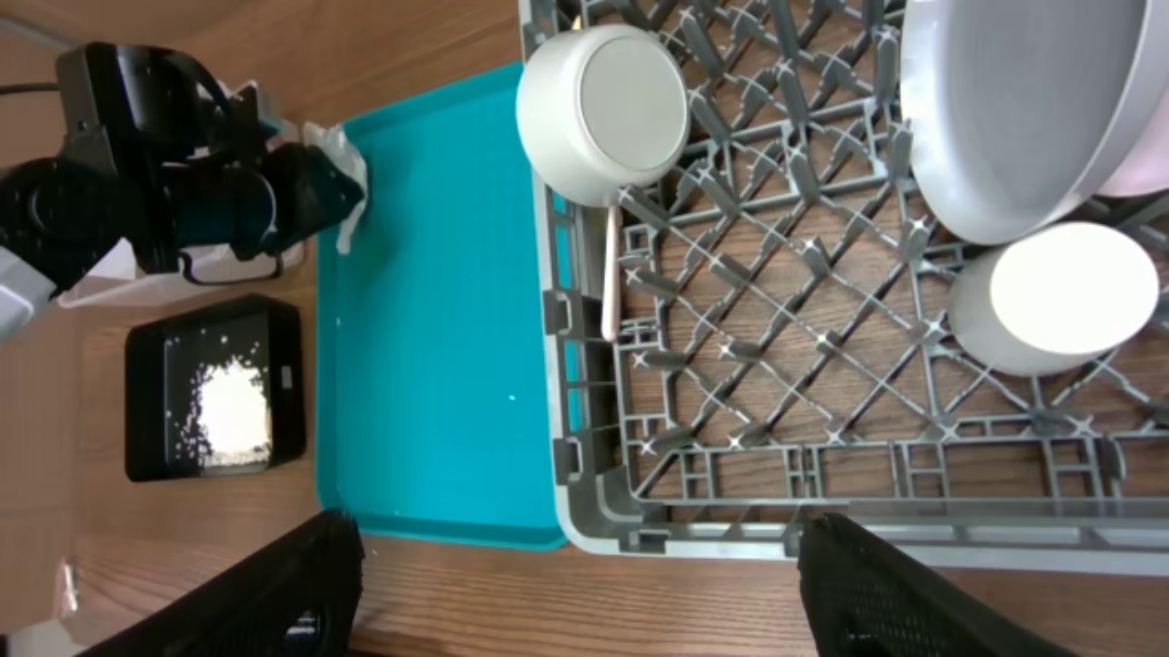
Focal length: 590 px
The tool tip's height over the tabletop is 13.5 inches.
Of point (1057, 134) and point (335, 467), point (335, 467) is lower.
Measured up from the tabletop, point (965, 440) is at 0.7 inches.
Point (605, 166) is 4.2 inches above the tabletop.
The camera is 16.9 inches above the tabletop.
